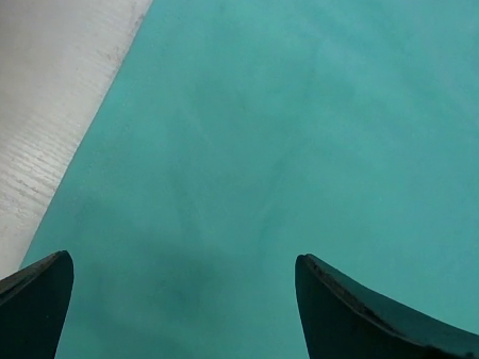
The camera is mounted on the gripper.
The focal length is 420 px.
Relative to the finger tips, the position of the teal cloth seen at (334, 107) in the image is higher.
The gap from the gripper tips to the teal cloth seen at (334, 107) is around 6.4 inches.
